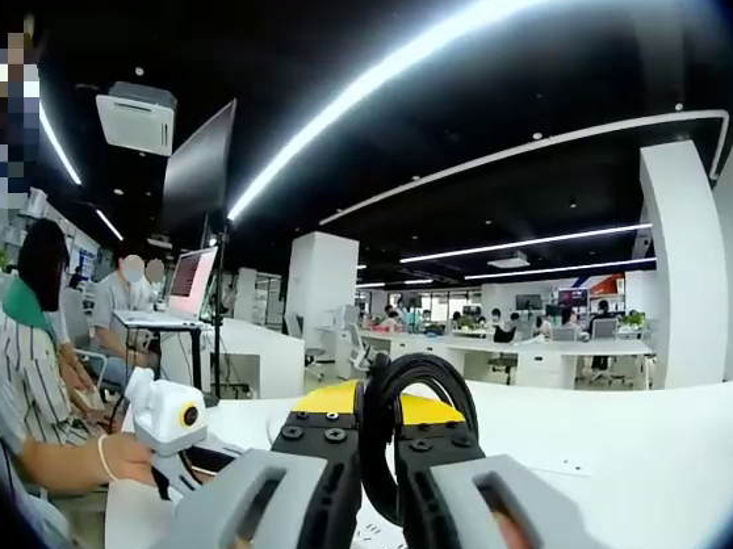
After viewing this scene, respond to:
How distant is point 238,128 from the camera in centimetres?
251.9

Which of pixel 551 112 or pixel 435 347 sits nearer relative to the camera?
pixel 551 112

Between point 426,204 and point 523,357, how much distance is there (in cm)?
265.5

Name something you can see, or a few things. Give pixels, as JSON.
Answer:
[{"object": "stand", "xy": [222, 284]}]

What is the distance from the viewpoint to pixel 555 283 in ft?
14.99

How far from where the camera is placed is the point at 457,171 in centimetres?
291.5

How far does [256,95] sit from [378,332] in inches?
131.69

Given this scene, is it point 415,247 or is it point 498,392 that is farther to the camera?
point 415,247

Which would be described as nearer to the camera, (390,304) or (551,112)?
(551,112)

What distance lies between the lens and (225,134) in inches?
26.63

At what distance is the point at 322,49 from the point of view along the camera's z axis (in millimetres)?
1608

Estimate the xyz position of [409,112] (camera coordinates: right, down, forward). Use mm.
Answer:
(383, -1510, 2249)

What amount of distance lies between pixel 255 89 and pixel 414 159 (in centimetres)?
189.1

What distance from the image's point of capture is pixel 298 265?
5161mm

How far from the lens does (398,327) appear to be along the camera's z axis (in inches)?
172.47

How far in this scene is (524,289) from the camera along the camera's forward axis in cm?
485.9

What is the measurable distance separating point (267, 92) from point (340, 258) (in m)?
3.44

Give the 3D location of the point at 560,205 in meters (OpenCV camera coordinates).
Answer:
(2.731, -0.972, 3.148)
